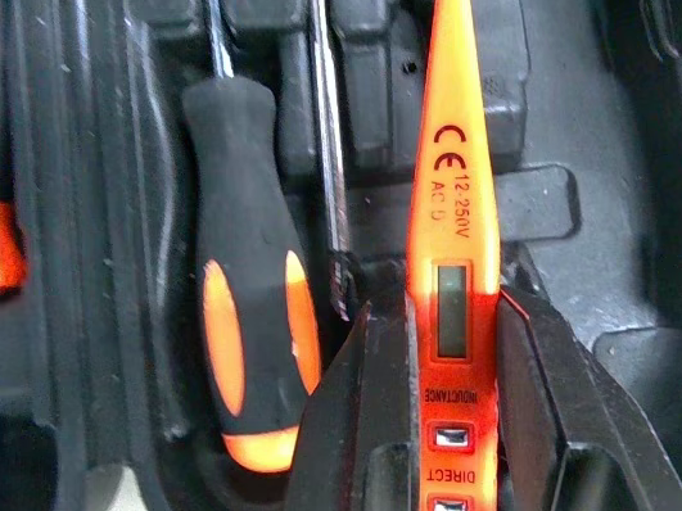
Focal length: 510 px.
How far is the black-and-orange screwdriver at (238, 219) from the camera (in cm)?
10.2
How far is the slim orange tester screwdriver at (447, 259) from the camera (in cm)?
9.8
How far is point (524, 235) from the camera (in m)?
0.121
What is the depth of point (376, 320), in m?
0.086
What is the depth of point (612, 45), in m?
0.126
